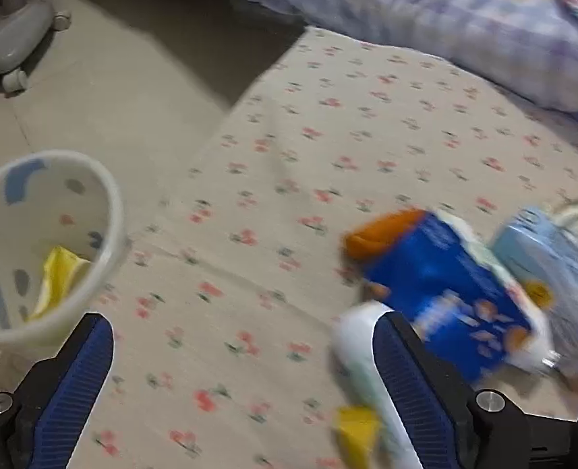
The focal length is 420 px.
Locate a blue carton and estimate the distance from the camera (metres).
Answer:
(451, 288), 0.209 metres

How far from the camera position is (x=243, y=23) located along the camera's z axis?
978 mm

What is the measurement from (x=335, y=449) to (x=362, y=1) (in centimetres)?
49.7

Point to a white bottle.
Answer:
(367,358)

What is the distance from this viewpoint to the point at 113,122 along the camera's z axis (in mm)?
779

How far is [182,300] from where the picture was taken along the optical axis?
25.2 centimetres

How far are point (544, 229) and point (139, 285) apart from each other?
10.20 inches

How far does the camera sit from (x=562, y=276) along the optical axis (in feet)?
0.676

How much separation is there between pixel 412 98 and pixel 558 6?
19.4 cm

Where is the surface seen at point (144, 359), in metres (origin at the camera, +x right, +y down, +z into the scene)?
(-0.084, 0.075, 0.229)

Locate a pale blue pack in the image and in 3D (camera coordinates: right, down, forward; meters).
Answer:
(554, 275), at (0.159, 0.026, 0.210)

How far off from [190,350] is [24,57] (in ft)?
3.281

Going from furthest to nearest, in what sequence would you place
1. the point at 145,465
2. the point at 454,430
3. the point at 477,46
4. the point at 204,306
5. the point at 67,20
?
the point at 67,20
the point at 477,46
the point at 204,306
the point at 145,465
the point at 454,430

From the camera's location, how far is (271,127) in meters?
0.336

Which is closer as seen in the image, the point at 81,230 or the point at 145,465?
the point at 145,465

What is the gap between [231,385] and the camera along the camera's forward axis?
0.721ft

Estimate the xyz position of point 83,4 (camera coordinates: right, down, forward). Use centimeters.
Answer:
(-66.0, -75.4, 108.8)

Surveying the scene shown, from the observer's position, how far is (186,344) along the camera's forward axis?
0.233 meters

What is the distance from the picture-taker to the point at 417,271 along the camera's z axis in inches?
8.71

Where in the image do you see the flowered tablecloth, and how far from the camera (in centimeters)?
(241, 341), 23.4 centimeters

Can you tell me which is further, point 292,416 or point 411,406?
point 292,416
